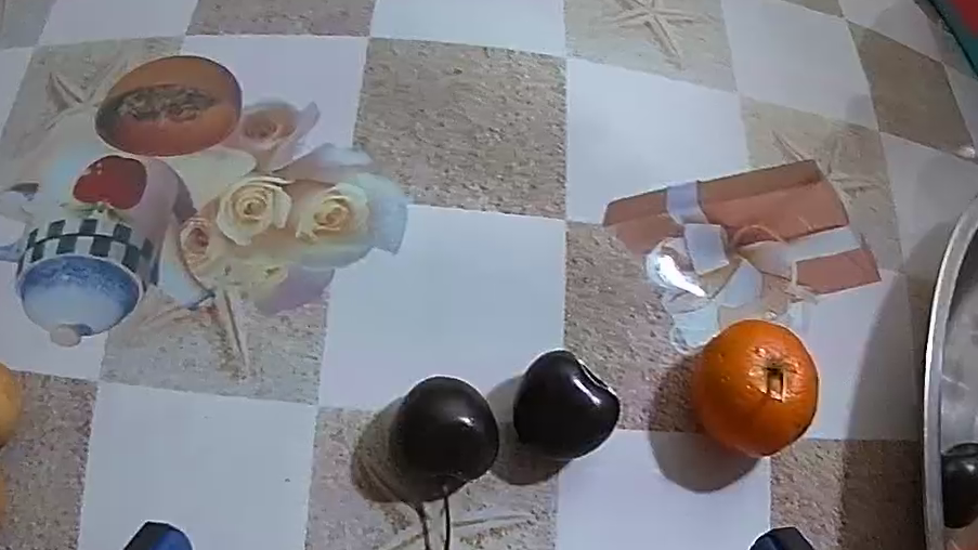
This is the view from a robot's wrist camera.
Operator: Suppose someone exchanges the positions of the orange at (756, 384) and the dark cherry at (563, 409); where would the orange at (756, 384) sit relative to the dark cherry at (563, 409) in the photo, left or right?
Robot: Left.
Operator: Seen from the camera, in which direction would pushing the dark cherry at (563, 409) sideways first bring it nearer to the orange at (756, 384): left or right?
Robot: Right.
